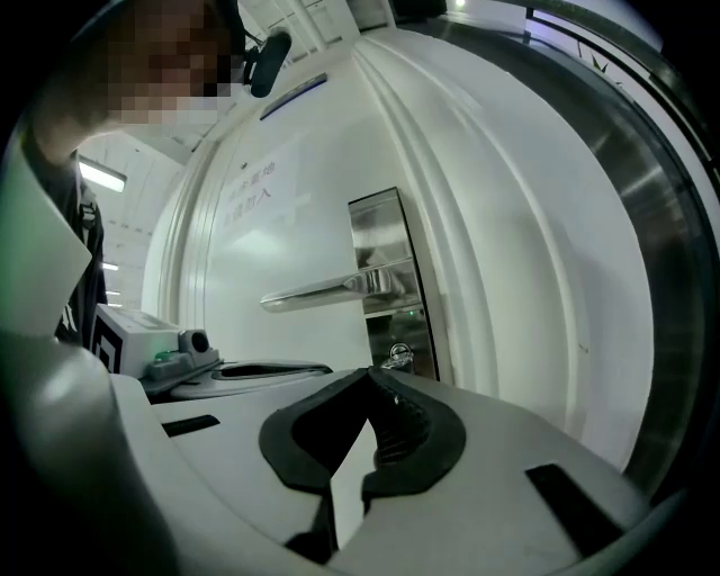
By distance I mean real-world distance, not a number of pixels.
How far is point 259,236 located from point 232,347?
8.80 inches

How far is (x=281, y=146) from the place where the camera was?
320mm

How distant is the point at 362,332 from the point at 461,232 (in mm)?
148

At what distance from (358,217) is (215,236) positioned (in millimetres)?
415

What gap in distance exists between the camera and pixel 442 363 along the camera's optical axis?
0.155 metres

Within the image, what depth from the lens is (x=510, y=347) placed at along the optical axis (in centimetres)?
10.9

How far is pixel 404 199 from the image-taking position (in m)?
0.196

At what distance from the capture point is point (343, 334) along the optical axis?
20.3cm

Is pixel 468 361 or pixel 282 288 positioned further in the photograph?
pixel 282 288

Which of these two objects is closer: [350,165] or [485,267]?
[485,267]

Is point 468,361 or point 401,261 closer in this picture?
point 468,361

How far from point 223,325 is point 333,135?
448 millimetres

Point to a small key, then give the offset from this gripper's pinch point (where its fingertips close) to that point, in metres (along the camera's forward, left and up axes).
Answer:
(396, 354), offset (0.057, -0.041, -0.017)

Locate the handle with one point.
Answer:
(325, 293)

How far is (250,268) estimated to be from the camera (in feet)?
0.923

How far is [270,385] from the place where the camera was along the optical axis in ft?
0.272

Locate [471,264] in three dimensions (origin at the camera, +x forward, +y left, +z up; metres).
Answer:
(0.132, -0.094, 0.019)

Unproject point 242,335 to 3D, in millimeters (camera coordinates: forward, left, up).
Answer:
(269, 223, -91)

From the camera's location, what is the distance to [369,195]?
213mm
